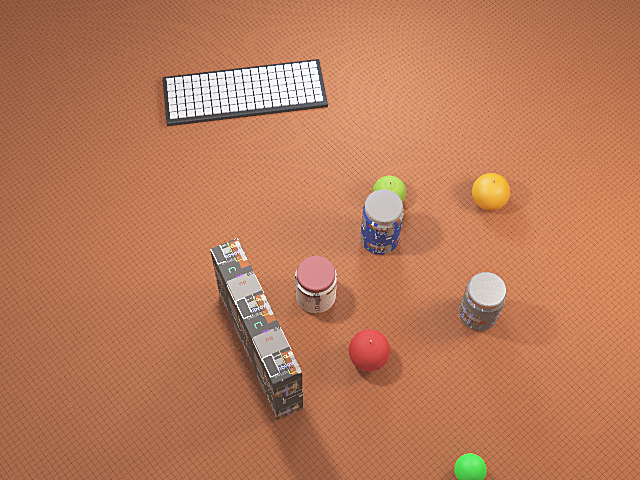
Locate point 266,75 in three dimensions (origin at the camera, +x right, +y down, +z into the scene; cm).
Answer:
(-12.1, -37.1, 211.3)

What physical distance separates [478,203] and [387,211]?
0.775ft

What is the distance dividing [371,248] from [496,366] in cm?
34.0

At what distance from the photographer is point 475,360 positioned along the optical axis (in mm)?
1808

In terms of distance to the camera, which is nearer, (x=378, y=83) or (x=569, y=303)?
(x=569, y=303)

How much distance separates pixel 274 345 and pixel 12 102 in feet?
3.01

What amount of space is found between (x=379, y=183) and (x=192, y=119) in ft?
1.47

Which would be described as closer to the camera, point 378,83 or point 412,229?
point 412,229

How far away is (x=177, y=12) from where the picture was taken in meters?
2.22

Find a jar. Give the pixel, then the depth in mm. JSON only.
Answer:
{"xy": [381, 222], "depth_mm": 1800}

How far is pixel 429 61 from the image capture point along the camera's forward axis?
215.6 cm

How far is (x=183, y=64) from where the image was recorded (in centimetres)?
214.8

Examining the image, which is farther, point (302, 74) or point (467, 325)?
point (302, 74)

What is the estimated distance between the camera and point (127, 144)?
6.698ft

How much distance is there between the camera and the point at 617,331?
6.033 feet

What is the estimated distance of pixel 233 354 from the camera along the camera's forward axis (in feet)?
5.94

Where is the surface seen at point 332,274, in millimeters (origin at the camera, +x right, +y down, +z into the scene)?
(24, 65, 1776)

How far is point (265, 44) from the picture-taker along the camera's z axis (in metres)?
2.18
